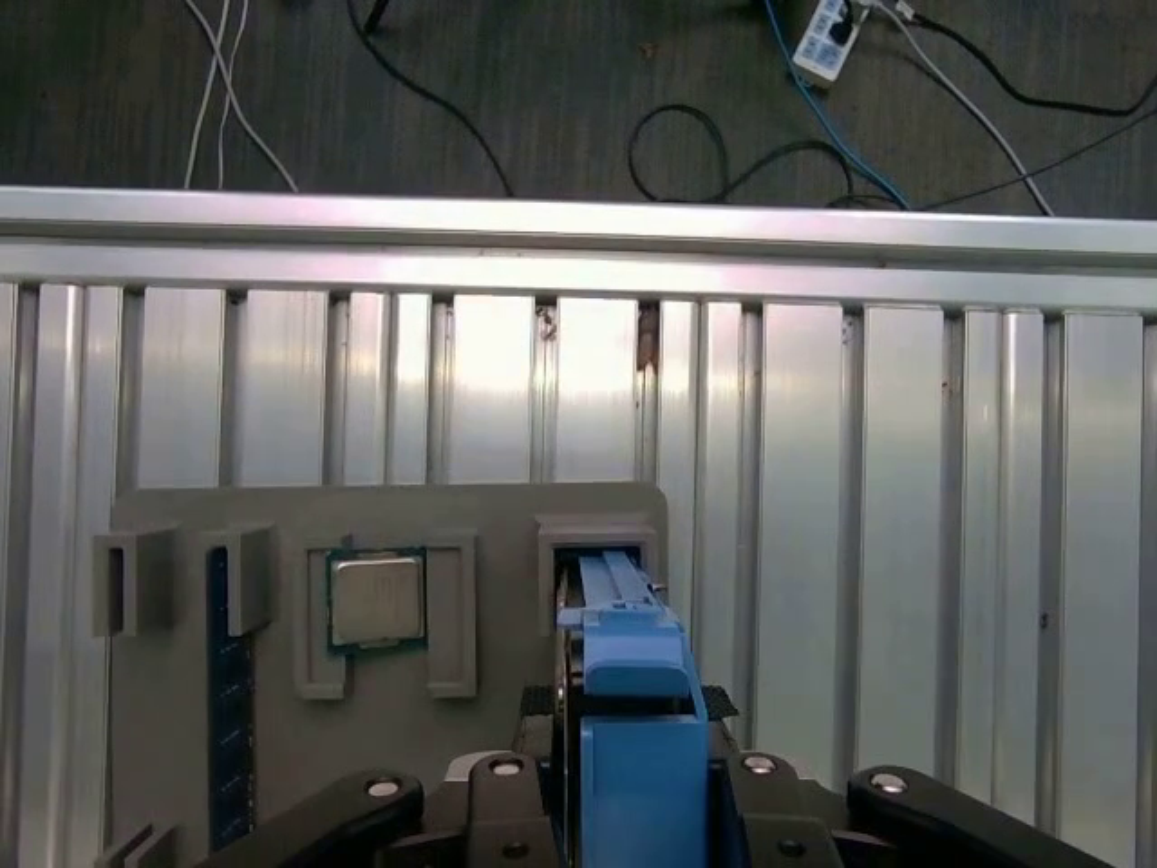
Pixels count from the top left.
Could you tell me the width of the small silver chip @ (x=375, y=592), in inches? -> 1.3
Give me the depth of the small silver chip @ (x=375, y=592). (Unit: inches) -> 10.1
